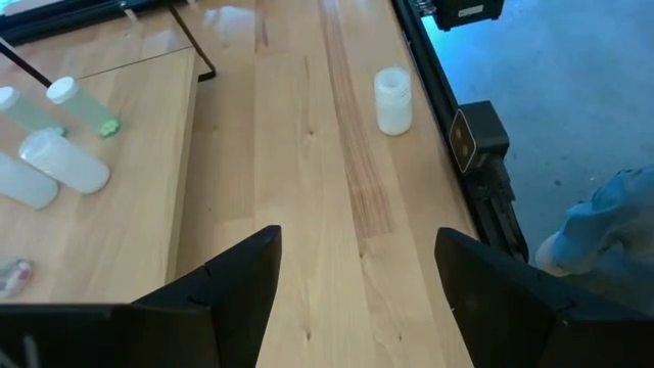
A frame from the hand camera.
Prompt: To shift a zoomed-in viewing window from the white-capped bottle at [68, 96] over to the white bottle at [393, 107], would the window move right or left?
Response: right

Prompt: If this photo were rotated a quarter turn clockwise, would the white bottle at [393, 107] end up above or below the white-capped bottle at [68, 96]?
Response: below

